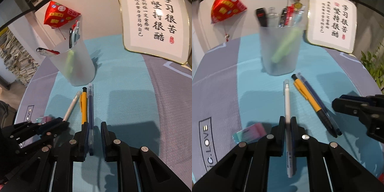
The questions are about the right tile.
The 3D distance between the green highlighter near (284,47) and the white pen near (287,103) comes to 3.3 inches.
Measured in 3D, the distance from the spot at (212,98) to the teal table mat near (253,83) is 3.7 inches.
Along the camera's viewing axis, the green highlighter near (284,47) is 4.7 inches out.
